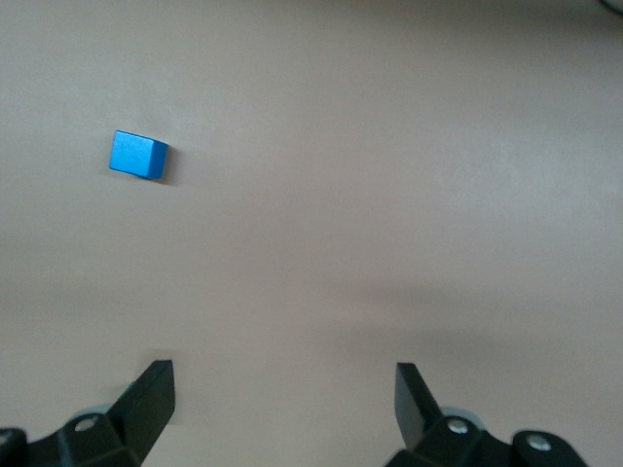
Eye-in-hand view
Along the viewing direction, how far away is point <44, 292>?
Approximately 53.1 centimeters.
Depth of point <79, 151> from the viewer?
I'd estimate 51.0 centimeters.
How far away from the viewer does point <136, 197> sit?
Point <136, 197> sits about 52.2 centimeters away.
What is the Euclidean distance between point <253, 374> and point <79, 151>?
Best guess: 40.0 centimeters.
In this picture, how far from the camera is point <306, 301>?
Depth: 55.4 centimeters.
please estimate depth for point <253, 374>
Depth: 56.4 centimeters.
